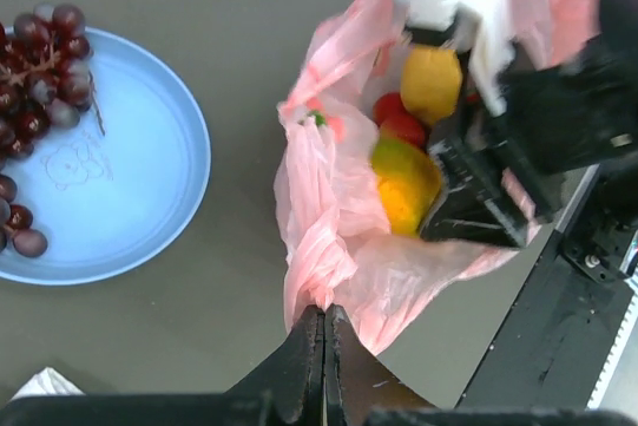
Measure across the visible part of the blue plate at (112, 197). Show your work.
Physical size ≈ 19.0 cm
Edges: (17, 281), (176, 77)
Size in the image = sqrt((176 - 17)^2 + (281 - 77)^2) = 259 px
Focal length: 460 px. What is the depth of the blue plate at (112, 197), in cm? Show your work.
Distance = focal length * physical size / size in the image = 460 * 19.0 / 259 = 33.7 cm
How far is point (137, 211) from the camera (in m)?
0.354
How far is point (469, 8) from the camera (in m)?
0.196
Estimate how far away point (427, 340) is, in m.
0.411
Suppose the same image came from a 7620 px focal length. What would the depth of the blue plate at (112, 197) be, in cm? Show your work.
Distance = focal length * physical size / size in the image = 7620 * 19.0 / 259 = 559.0 cm
